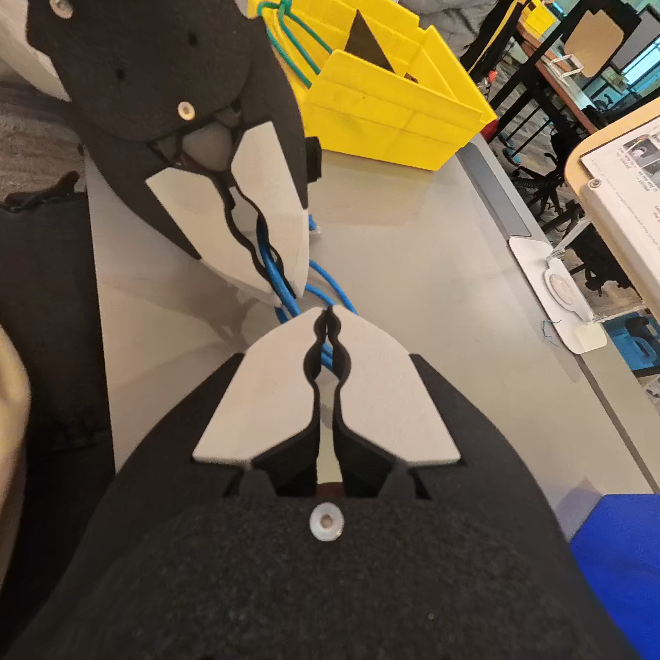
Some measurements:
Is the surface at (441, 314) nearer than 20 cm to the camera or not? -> Nope
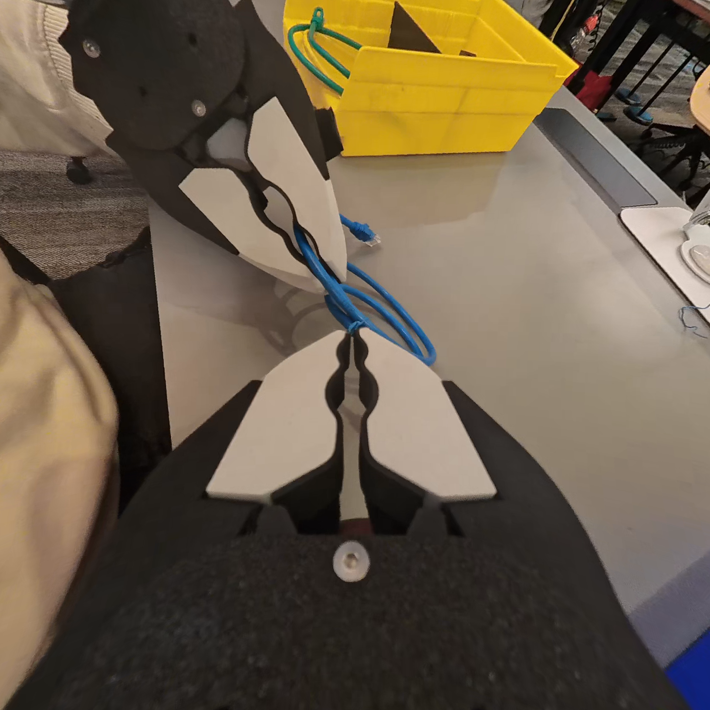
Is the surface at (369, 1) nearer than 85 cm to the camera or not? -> Yep
